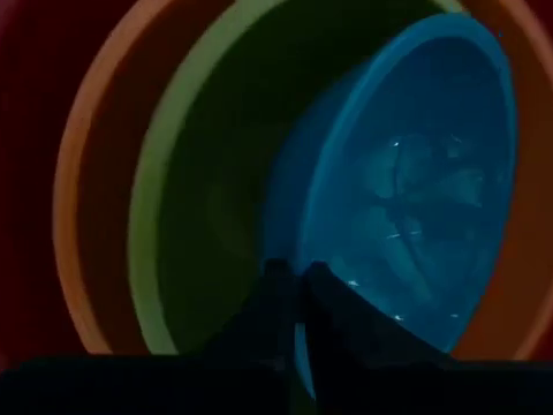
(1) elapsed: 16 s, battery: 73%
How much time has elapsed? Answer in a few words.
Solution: 16 s
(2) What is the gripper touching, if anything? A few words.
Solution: The blue bowl's rim
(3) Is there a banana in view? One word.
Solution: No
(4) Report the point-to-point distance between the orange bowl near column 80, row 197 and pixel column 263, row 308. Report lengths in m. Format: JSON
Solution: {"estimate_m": 0.076}
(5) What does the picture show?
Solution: A dark gripper at the edge of a tilted blue bowl, with green, orange and red bowls nested around it.
